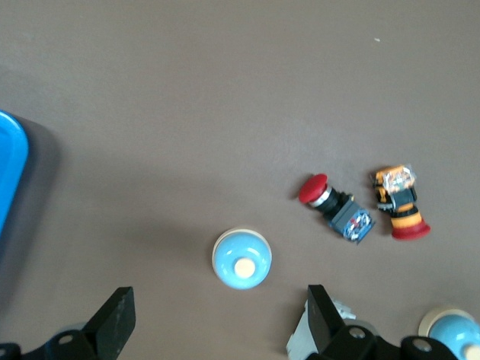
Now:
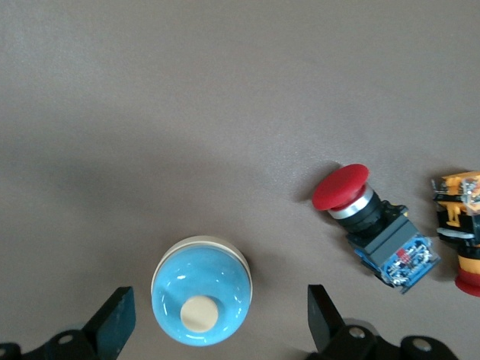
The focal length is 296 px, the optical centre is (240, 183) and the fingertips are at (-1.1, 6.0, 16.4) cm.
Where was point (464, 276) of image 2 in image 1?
[395, 230]
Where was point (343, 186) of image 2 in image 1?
[314, 187]
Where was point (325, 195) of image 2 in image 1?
[305, 194]
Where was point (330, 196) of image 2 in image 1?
[308, 194]
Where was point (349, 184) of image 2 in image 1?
[317, 186]
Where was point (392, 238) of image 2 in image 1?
[346, 213]
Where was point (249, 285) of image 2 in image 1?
[269, 252]
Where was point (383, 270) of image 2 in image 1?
[344, 232]
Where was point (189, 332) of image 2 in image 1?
[239, 278]
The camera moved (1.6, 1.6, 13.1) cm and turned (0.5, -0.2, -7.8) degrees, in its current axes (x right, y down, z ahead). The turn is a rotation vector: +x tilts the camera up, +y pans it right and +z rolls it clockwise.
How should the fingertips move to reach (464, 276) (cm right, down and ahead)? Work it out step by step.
In image 1: (395, 230)
Lens distortion: small
Without the rotation = (395, 230) rotated by (-0.5, 0.2, 7.8) degrees = (389, 253)
Disparity in x = 389 - 464 = -75 px
Pixels from centre = 389 - 240 = 149 px
Depth = (focal length × move right - pixels from centre × move ahead) / disparity = (296 × 1.6 - 149 × 13.1) / (-75) = (473.6 - 1951.9) / (-75) = -1478.3 / (-75) = 19.7 cm
Right of the camera ≈ 15.1 cm
Down from the camera ≈ 6.3 cm
Offset = (right, down, depth) - fingertips = (15.1, 6.3, 19.7) - (-1.1, 6.0, 16.4) = (16.2, 0.3, 3.3) cm
Would closing now pinch that exact spot? no
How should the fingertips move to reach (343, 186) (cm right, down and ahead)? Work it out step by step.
In image 1: (314, 187)
Lens distortion: small
Without the rotation = (314, 187) rotated by (-0.5, 0.2, 7.8) degrees = (314, 200)
Disparity in x = 314 - 343 = -29 px
Pixels from centre = 314 - 240 = 74 px
Depth = (focal length × move right - pixels from centre × move ahead) / disparity = (296 × 1.6 - 74 × 13.1) / (-29) = (473.6 - 969.4) / (-29) = -495.8 / (-29) = 17.1 cm
Right of the camera = (x - centre x) × depth / focal length = (343 - 240) × 17.1 / 296 = 6.0 cm
Down from the camera = (y - centre y) × depth / focal length = (186 - 183) × 17.1 / 296 = 0.2 cm
Offset = (right, down, depth) - fingertips = (6.0, 0.2, 17.1) - (-1.1, 6.0, 16.4) = (7.1, -5.8, 0.7) cm
Would closing now pinch that exact spot? no
